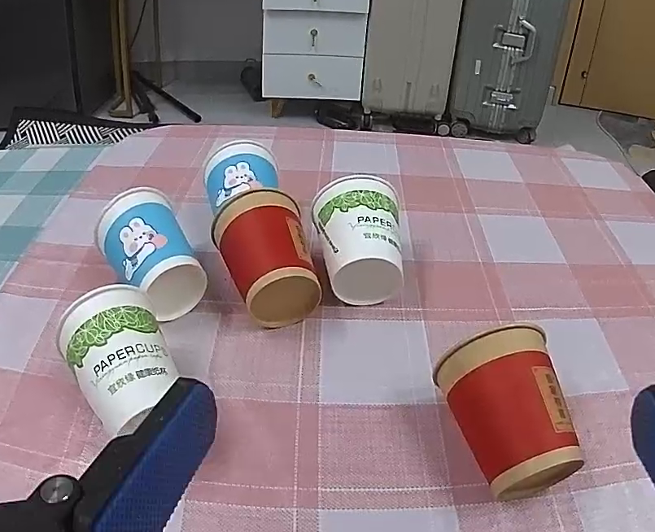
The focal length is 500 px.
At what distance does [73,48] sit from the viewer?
5.158ft

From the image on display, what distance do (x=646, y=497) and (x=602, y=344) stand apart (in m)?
0.140

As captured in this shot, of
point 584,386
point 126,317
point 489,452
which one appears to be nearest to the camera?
point 489,452

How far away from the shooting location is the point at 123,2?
167.8 cm

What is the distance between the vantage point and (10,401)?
0.995 ft

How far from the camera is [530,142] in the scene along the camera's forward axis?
1.757 meters

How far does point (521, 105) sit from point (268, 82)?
0.917 metres

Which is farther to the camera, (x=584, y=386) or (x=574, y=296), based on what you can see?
(x=574, y=296)

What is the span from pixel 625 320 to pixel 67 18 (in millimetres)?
1906

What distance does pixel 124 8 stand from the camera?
165.4 centimetres

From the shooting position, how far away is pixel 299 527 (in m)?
0.252

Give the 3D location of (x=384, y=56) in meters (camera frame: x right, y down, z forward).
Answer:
(0.176, -0.715, 1.603)

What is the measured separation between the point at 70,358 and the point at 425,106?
164.4 cm

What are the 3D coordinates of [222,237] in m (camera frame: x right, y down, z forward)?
(-0.081, -0.022, 0.381)

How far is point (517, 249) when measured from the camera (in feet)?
1.483

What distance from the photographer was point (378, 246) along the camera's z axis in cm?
36.2

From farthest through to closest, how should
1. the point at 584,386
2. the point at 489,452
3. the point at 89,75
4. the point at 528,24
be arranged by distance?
the point at 89,75
the point at 528,24
the point at 584,386
the point at 489,452

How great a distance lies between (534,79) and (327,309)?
1.557 metres

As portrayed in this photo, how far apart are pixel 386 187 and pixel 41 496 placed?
36.4 centimetres

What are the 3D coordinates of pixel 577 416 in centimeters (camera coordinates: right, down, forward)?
(16.6, 10.6, 30.1)

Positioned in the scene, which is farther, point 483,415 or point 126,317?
point 126,317

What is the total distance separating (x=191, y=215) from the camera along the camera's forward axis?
0.487m

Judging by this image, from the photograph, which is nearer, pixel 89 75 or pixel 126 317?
pixel 126 317
